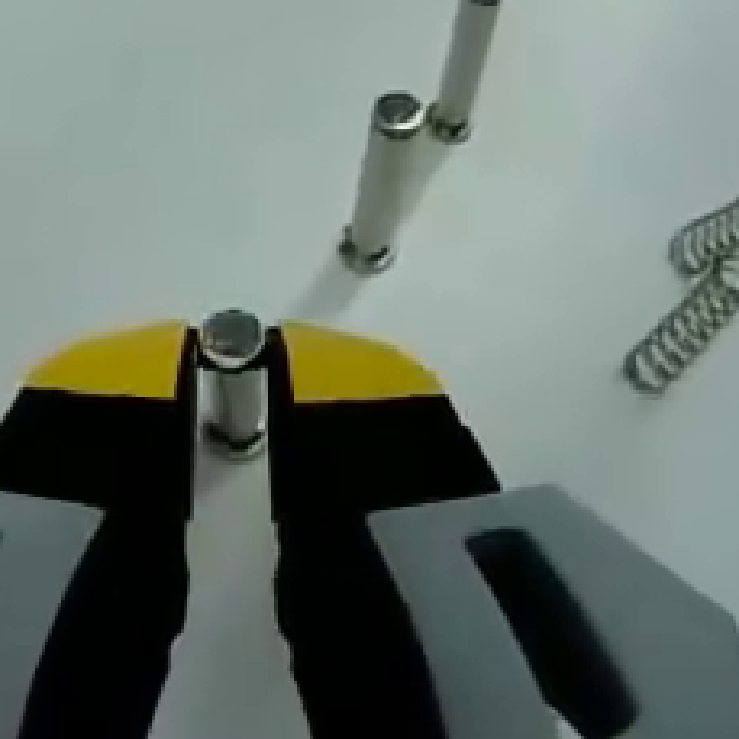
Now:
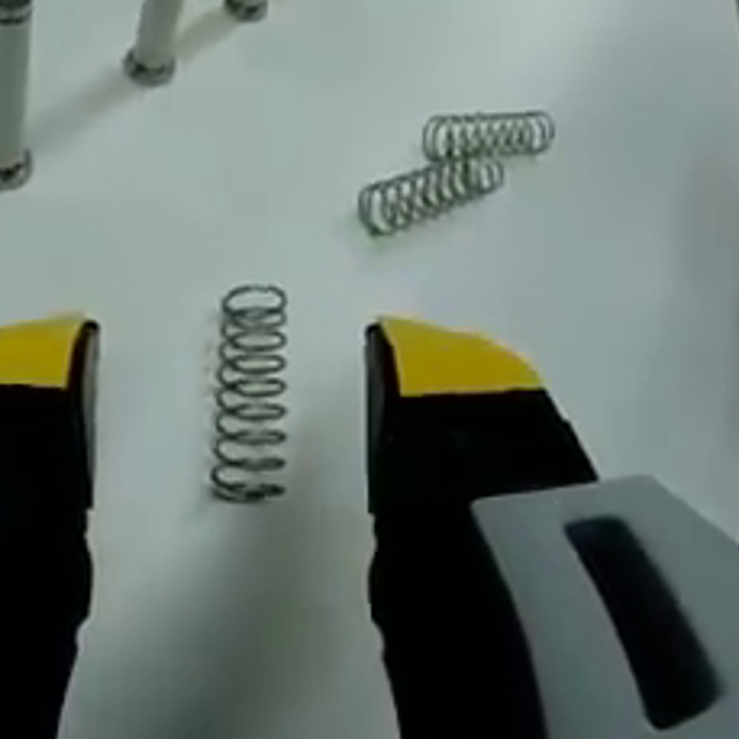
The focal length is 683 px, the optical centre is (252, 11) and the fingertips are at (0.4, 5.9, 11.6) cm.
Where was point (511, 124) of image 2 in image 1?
out of view
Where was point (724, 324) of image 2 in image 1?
out of view
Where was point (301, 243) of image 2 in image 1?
[565, 411]
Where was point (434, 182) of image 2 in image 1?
[696, 307]
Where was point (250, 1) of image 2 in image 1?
[454, 119]
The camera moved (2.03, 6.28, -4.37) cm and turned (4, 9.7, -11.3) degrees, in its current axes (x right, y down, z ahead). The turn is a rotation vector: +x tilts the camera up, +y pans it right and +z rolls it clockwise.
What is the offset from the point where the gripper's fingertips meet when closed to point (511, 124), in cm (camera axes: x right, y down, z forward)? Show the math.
Match in image 1: out of view, so can't triangulate
Depth ≈ 23.3 cm
Right of the camera ≈ 9.4 cm
Down from the camera ≈ 4.1 cm
From the fingertips = (right, down, depth) − fingertips = (9.4, 4.1, 23.3) − (0.4, 5.9, 11.6) = (9.0, -1.8, 11.7) cm
Between the fingers? no
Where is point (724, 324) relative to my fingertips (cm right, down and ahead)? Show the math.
Match in image 1: out of view, so can't triangulate
Depth ≈ 18.3 cm
Right of the camera ≈ 17.0 cm
Down from the camera ≈ 11.3 cm
From the fingertips = (right, down, depth) − fingertips = (17.0, 11.3, 18.3) − (0.4, 5.9, 11.6) = (16.6, 5.4, 6.7) cm
Between the fingers? no
